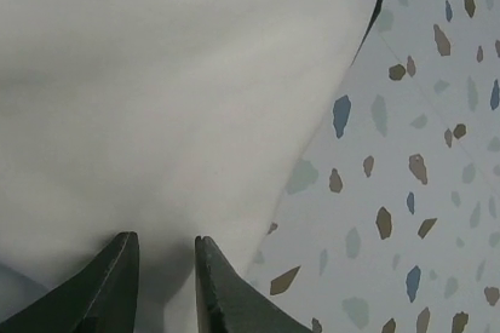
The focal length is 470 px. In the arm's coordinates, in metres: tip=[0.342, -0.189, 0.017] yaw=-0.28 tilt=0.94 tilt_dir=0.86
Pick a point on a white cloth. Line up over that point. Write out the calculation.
White cloth: pixel (52, 62)
Going straight down, the gripper lands at: (153, 240)
Offset right in the picture ≈ -0.034 m
Offset up in the picture ≈ 0.054 m
Picture right, in the arm's axes = (cos(yaw), sin(yaw)) = (cos(-0.28), sin(-0.28)) = (0.961, -0.276)
Picture up, in the arm's axes = (-sin(yaw), cos(yaw)) = (0.276, 0.961)
Move = offset right × picture right + offset up × picture up = -0.034 × (0.961, -0.276) + 0.054 × (0.276, 0.961) = (-0.018, 0.061) m
Goal = tip + move = (0.342, -0.189) + (-0.018, 0.061) = (0.324, -0.128) m
Distance to move = √((-0.018)² + 0.061²) = 0.064 m
Lined up already (within 0.02 m)? 0.064 ≥ 0.02, so no
